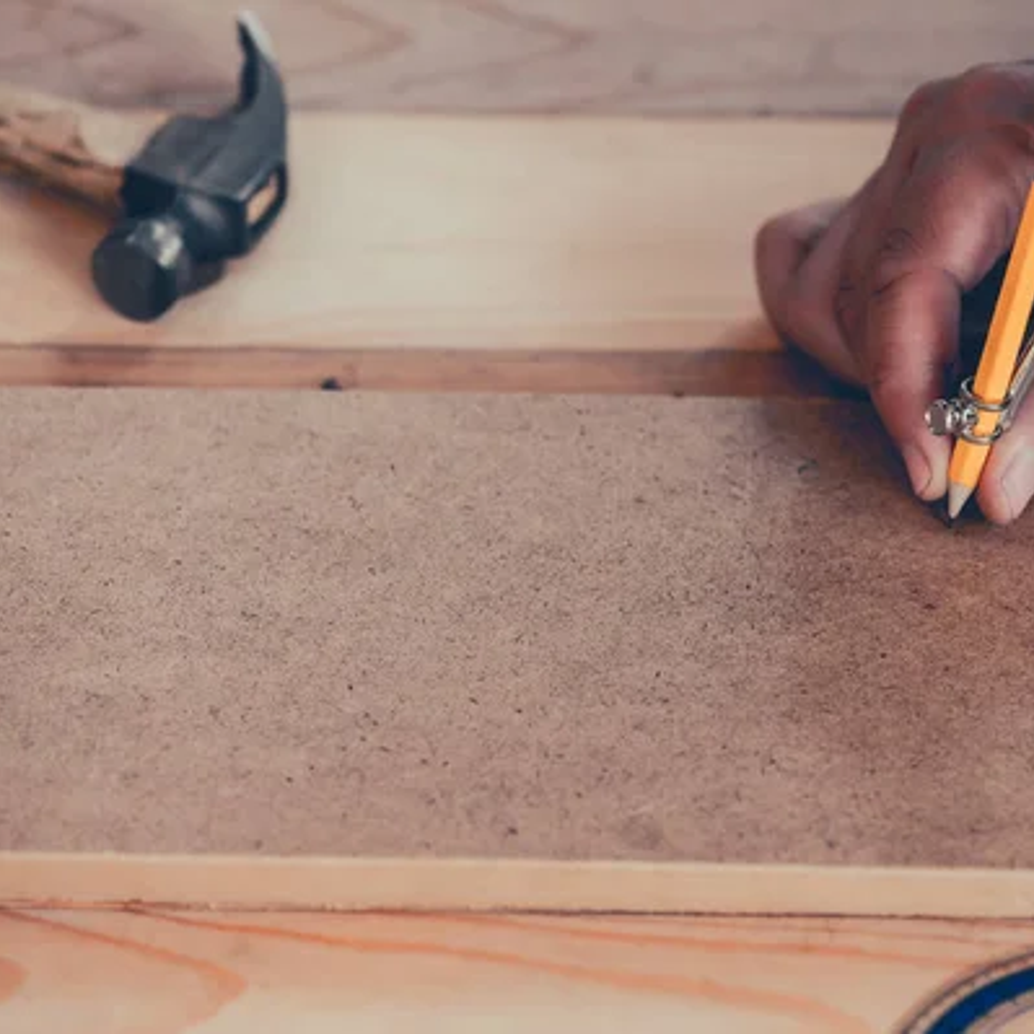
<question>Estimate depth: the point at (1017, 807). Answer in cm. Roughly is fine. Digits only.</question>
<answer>54</answer>
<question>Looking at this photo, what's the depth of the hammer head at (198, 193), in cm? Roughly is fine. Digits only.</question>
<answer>66</answer>
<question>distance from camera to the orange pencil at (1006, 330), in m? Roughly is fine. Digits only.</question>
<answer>0.56</answer>
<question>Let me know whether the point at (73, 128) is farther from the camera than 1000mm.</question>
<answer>No</answer>
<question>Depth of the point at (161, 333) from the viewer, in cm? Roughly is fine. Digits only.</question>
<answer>66</answer>
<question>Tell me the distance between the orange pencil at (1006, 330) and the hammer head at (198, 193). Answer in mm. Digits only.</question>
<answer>231</answer>
